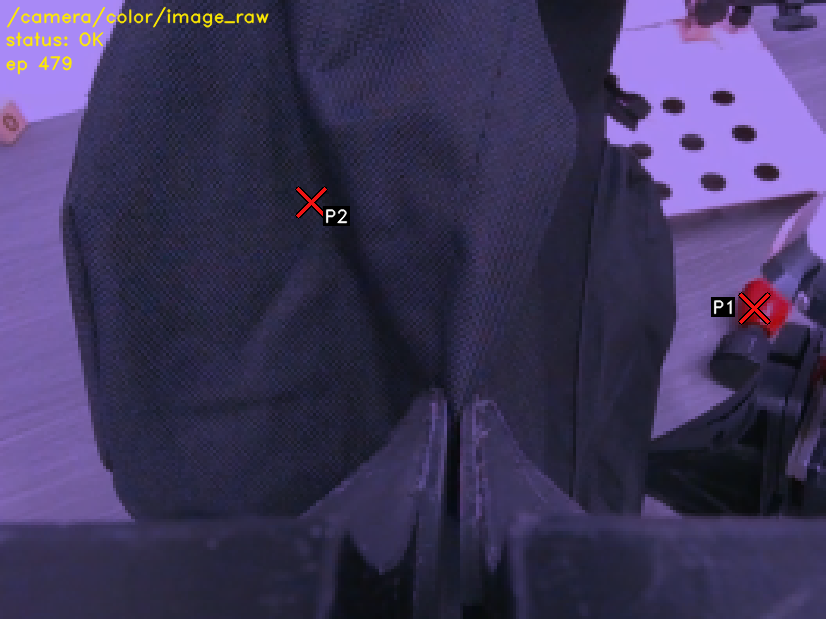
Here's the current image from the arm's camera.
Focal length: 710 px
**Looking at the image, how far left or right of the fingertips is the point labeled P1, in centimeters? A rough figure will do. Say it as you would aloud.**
Twenty-one centimetres to the right.

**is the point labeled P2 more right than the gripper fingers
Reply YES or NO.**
NO.

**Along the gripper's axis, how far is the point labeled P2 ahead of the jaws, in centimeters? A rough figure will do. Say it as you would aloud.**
Four centimetres.

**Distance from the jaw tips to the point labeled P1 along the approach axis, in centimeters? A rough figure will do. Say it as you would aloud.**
Twenty-four centimetres.

